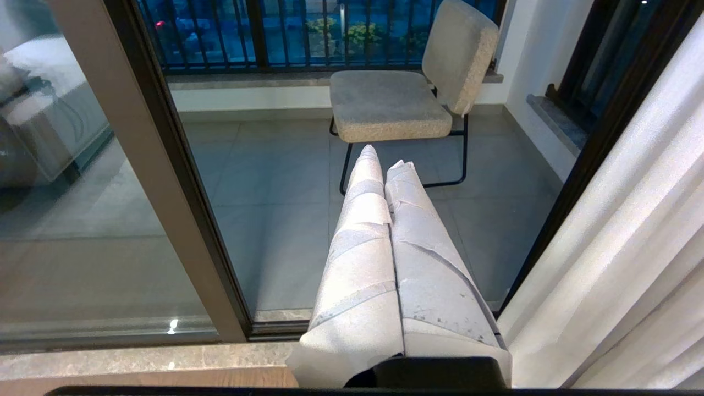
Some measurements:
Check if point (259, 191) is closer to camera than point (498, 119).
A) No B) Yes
B
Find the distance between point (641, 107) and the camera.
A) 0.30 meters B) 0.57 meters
B
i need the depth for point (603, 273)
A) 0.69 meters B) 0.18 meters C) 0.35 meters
A
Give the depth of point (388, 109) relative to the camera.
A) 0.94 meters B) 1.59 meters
B
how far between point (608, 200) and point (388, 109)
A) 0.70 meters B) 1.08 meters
B
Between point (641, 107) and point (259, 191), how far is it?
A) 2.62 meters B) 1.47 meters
B
